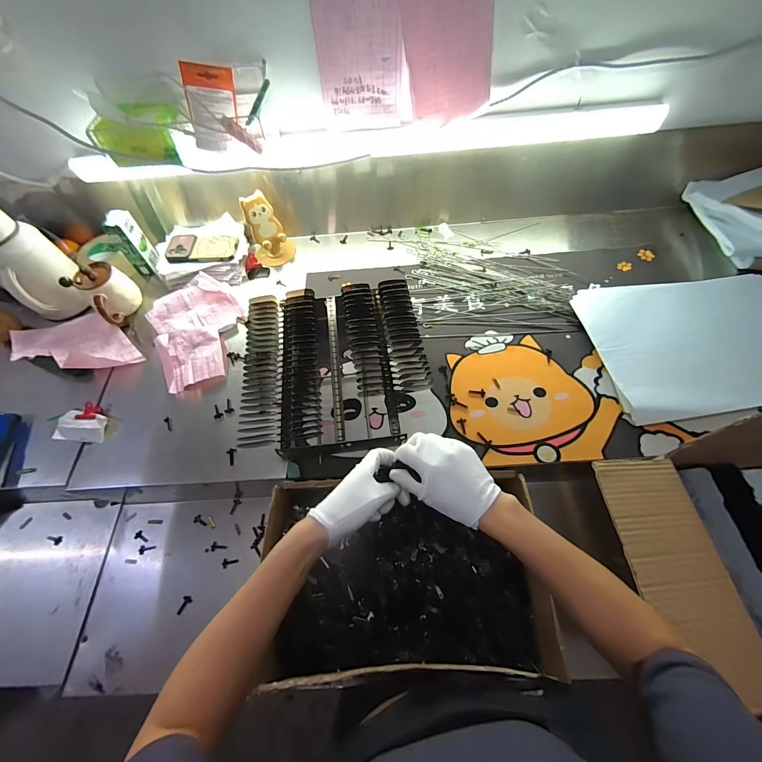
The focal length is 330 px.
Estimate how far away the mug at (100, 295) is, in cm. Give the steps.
Edges: (78, 265), (137, 312)
Physical span: about 15.9 cm
Span in pixels = sqrt((137 - 78)^2 + (312 - 265)^2) = 75 px
Depth = focal length * physical span / span in pixels = 330 * 15.9 / 75 = 70.0 cm
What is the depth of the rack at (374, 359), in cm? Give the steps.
Edges: (243, 369), (430, 370)
Physical span: about 33.2 cm
Span in pixels = sqrt((430 - 243)^2 + (370 - 369)^2) = 187 px
Depth = focal length * physical span / span in pixels = 330 * 33.2 / 187 = 58.6 cm
